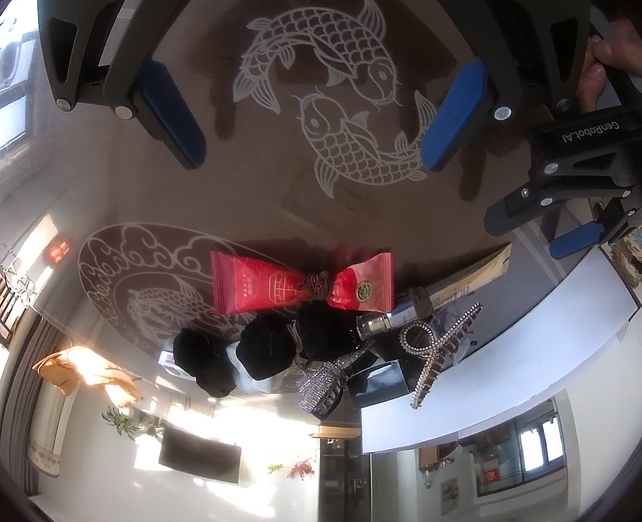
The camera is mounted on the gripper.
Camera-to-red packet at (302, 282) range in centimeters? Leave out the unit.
16.6
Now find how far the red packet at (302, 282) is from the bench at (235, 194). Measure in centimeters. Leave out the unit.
6.9
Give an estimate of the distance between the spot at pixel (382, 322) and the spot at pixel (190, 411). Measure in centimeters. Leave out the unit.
280.0
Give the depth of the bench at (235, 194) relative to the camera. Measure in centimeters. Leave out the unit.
14.3
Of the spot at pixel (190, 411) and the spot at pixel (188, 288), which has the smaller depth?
spot at pixel (188, 288)
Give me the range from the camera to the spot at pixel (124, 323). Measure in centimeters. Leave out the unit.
26.8
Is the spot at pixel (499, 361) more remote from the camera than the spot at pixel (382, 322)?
yes
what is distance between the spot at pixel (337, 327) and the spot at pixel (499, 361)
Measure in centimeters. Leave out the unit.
21.1
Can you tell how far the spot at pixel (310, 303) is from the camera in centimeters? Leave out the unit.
20.8
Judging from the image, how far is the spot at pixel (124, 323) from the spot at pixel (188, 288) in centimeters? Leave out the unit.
17.5
